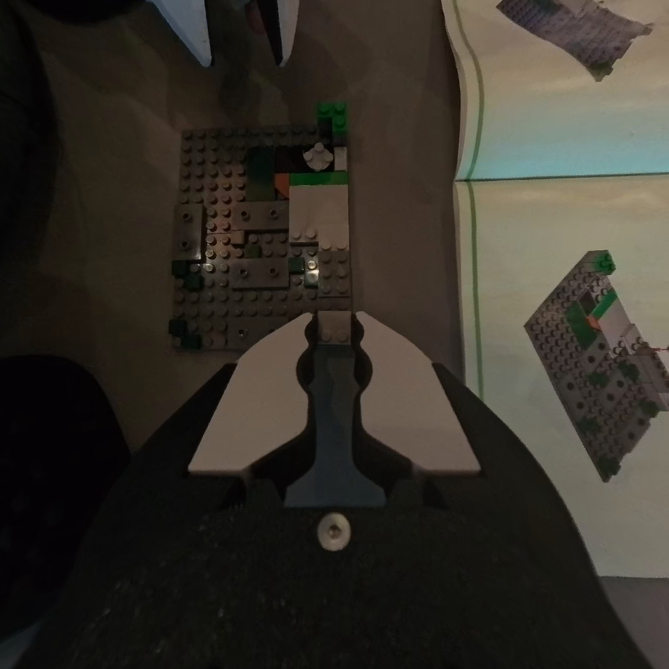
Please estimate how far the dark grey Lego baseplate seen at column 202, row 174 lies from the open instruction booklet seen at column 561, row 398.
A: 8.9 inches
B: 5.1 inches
A
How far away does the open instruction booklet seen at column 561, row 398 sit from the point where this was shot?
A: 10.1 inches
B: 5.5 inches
B
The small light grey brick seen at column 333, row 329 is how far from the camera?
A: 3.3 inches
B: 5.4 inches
B
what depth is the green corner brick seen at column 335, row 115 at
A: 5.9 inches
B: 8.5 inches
A
